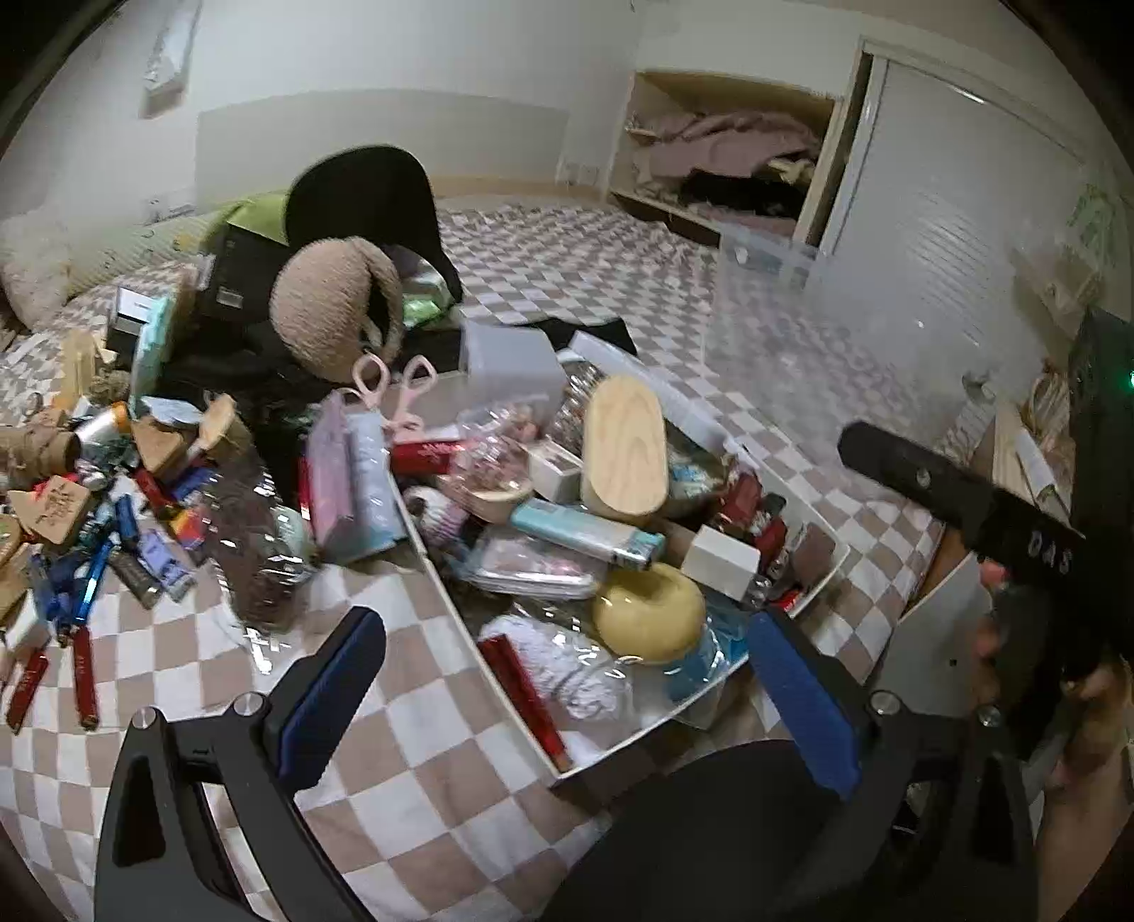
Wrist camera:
For the oval wooden block at (x=624, y=427), the width is 1.8 inches.
Between the checkered cloth at (x=431, y=808) and the oval wooden block at (x=624, y=427), the one closer to the camera is the checkered cloth.
